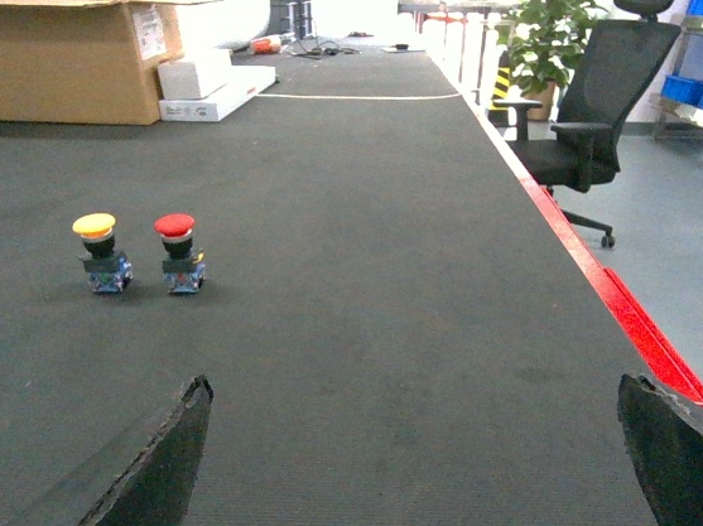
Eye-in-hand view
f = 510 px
[request] Give me the depth of the spot at (248, 130). In m, please. No need to be exact. Number only.
[reply] 1.13
[request] Of the spot at (6, 481) and the spot at (302, 174), which sits deeper in the scene?
[reply] spot at (302, 174)
[request] Find out if the spot at (234, 191) is farther than 0.38 metres from the camera
Write 1 for yes and 0 for no.
[reply] 1
[request] Estimate depth: the spot at (218, 454). In m, please. No need to be exact. Number only.
[reply] 0.35
